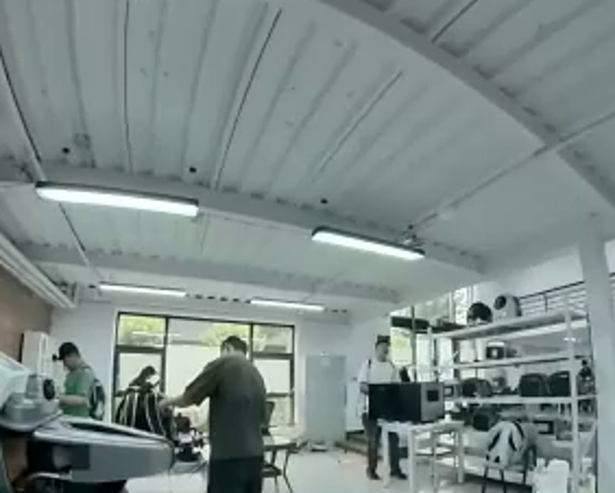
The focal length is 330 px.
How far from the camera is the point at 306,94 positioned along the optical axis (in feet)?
6.964

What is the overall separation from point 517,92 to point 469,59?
15.94 inches

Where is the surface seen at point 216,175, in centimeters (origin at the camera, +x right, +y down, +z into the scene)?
(-77.0, -61.4, 293.1)

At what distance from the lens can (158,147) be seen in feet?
8.537

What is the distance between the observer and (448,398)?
3446 mm

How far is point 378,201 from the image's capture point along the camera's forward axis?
10.437 feet

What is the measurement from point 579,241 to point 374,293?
3145 mm

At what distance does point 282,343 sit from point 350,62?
4.369m

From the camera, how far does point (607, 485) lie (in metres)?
1.691

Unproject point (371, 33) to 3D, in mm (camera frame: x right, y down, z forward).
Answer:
(258, -1010, 1489)

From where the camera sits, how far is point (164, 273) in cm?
464.6

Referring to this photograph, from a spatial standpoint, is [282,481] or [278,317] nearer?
[282,481]

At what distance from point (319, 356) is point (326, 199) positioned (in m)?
2.933

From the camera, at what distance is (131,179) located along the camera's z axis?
2898mm

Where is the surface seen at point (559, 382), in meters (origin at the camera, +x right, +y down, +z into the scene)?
(2.369, 1.181, 2.343)

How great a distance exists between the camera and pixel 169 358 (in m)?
5.226

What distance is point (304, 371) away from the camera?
5053mm

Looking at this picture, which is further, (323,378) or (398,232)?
(323,378)

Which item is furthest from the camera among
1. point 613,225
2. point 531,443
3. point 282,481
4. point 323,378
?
point 323,378

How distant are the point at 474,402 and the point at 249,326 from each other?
369.3 centimetres

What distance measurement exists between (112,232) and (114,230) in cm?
6.1

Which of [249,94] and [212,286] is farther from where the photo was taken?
[212,286]

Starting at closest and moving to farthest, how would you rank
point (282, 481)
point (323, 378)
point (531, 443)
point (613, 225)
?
point (531, 443), point (613, 225), point (282, 481), point (323, 378)
